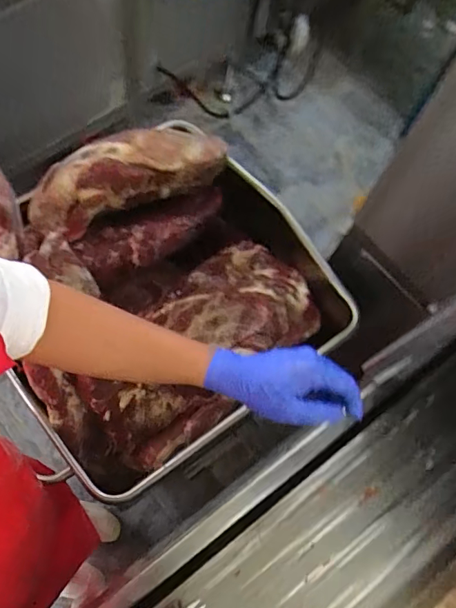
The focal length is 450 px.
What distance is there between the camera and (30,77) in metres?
1.466

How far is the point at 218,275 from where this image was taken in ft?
3.292

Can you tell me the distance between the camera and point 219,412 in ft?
2.823

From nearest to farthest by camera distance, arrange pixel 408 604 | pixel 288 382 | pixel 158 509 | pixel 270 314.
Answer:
pixel 288 382 < pixel 408 604 < pixel 270 314 < pixel 158 509

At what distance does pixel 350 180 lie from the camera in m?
1.808

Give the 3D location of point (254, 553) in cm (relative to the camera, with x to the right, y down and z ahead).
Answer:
(3.3, 29.6, 49.7)

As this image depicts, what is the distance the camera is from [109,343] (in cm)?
46.1

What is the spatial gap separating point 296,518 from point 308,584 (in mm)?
76

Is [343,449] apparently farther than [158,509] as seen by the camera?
No

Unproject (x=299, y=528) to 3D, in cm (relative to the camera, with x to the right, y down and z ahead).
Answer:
(8.7, 27.1, 51.8)

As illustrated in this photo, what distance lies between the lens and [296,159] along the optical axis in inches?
71.38

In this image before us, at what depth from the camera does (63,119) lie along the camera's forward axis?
5.021ft

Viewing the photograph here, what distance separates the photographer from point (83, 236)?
802 mm

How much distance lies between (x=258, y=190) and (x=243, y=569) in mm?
736

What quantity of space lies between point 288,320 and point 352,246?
0.183m

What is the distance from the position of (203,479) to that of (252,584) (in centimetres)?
84.0

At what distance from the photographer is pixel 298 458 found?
55.3 centimetres

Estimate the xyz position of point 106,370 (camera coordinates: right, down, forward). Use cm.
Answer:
(-13.0, 7.3, 46.6)

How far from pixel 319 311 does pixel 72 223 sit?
51.7 cm

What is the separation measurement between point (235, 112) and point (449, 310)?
1448 mm

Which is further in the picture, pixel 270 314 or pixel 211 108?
pixel 211 108

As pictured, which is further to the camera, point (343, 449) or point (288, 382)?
point (343, 449)

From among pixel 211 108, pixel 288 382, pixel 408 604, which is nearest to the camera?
pixel 288 382
